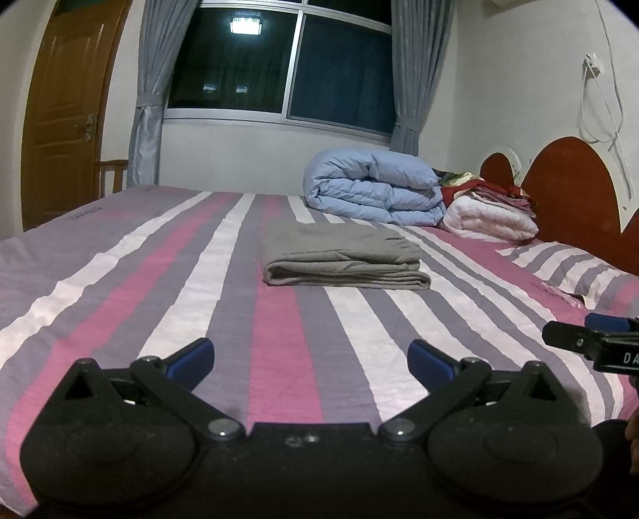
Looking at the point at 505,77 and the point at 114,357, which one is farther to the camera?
the point at 505,77

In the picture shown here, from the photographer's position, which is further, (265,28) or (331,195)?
(265,28)

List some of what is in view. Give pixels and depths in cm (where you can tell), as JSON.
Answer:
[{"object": "folded pants", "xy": [344, 256], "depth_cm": 45.5}, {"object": "pillow", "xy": [579, 272]}, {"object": "rolled duvet", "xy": [374, 185], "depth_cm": 106.3}, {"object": "headboard", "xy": [571, 184]}]

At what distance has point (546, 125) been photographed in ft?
3.348

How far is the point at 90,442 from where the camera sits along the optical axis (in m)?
0.042

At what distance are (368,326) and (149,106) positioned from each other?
184.9cm

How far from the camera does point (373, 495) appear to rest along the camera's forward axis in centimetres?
4.1

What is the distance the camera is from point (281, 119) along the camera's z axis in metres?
1.764

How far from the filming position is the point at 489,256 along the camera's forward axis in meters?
0.826

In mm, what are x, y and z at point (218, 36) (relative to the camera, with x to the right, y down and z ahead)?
(-649, -1606, 1485)

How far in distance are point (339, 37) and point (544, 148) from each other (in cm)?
153.0

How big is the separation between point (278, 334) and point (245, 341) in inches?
1.50

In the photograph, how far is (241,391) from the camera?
0.218 m

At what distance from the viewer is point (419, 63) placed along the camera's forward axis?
1.619m

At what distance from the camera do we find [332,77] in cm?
173.3

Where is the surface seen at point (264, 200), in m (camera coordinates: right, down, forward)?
(-0.202, -0.298, 1.204)

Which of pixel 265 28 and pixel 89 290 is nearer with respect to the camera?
pixel 89 290

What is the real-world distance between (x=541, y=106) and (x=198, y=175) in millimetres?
2074
